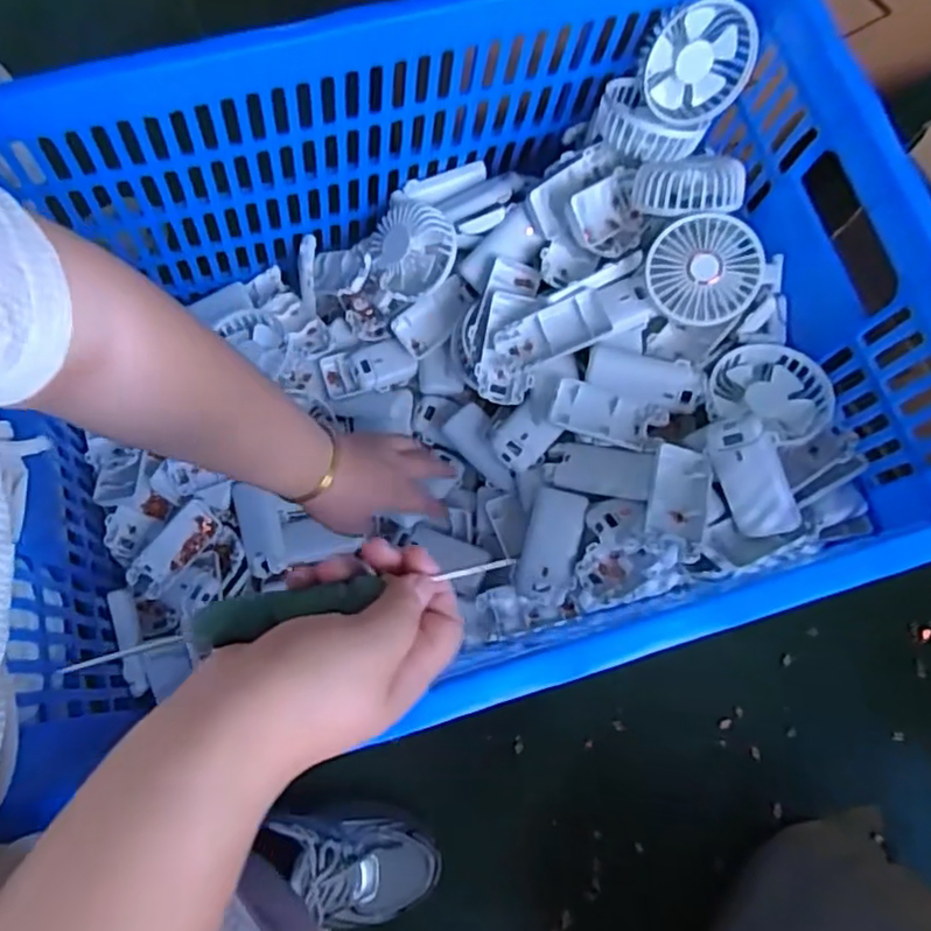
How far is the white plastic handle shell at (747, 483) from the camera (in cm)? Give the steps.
Edge pixels: (731, 419), (770, 536)
True size: about 9.3 cm
Size in pixels = sqrt((770 - 731)^2 + (536 - 419)^2) = 123 px
Focal length: about 730 px
Depth = focal length * true size / size in pixels = 730 * 9.3 / 123 = 55.2 cm
